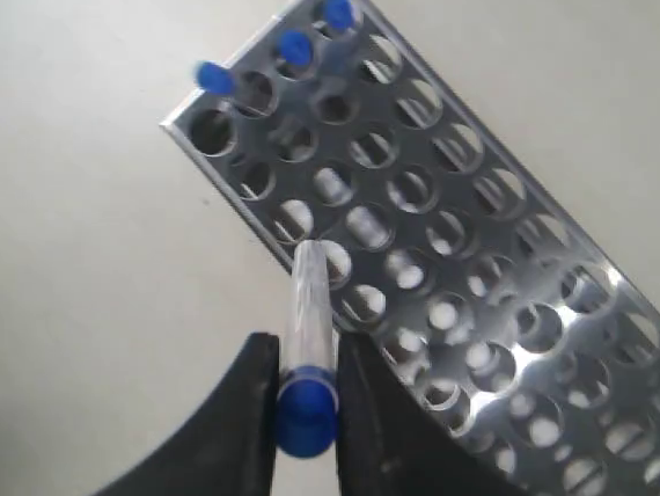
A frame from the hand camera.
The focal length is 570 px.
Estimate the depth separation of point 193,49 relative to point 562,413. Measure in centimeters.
Roughly 9.9 centimetres.
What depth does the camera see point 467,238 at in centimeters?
Roughly 25.4 centimetres.
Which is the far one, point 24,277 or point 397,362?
Point 24,277.
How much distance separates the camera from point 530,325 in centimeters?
Roughly 25.1 centimetres.
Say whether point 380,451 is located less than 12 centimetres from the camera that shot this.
Yes.
